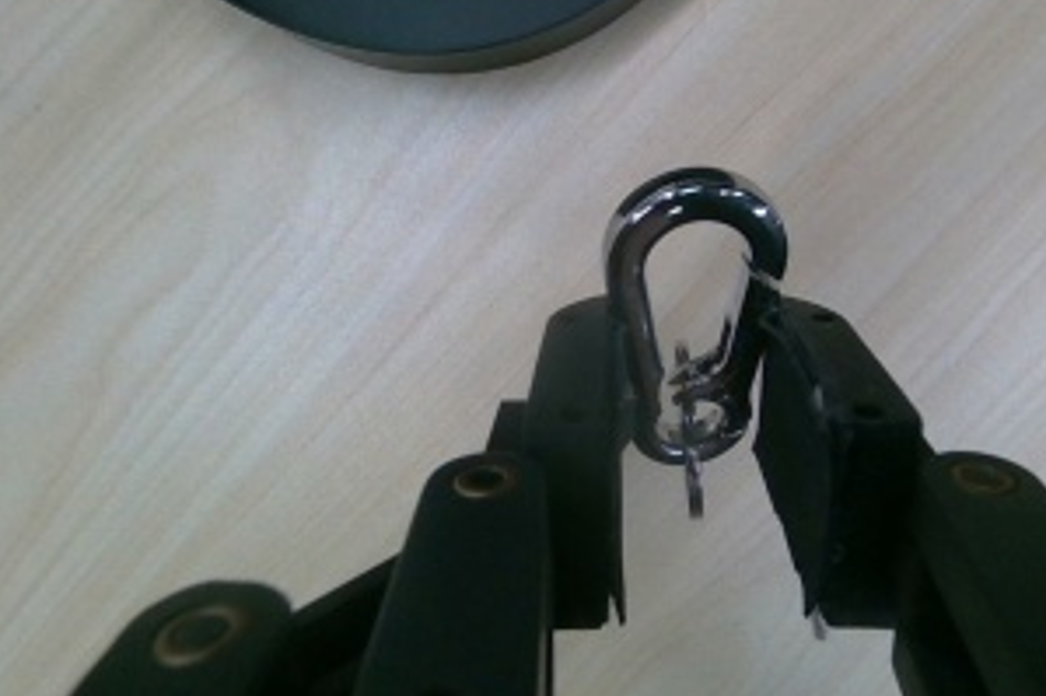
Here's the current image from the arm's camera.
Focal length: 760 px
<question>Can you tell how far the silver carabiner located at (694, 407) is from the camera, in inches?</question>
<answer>Somewhere near 4.3 in.</answer>
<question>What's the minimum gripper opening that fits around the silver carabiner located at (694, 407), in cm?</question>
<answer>Looks like 1.9 cm.</answer>
